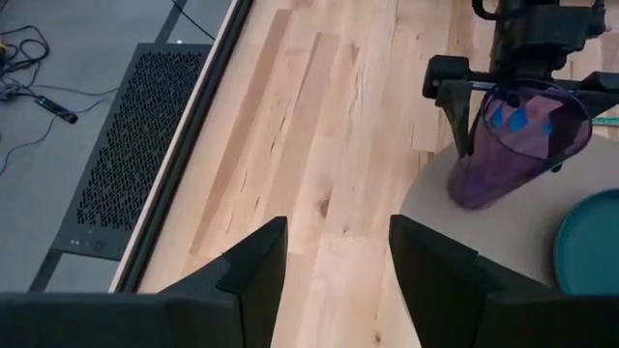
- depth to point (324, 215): 43.3 centimeters
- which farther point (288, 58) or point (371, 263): Point (288, 58)
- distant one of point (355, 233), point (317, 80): Point (317, 80)
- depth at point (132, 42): 177.9 centimeters
